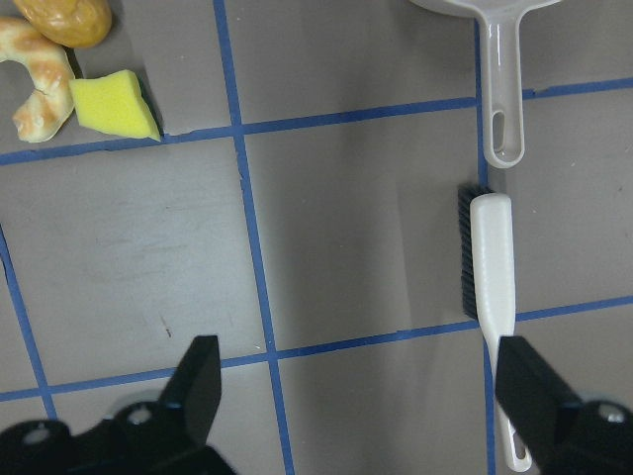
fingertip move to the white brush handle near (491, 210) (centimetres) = 13.6 right, 0.6 up, 28.0 forward
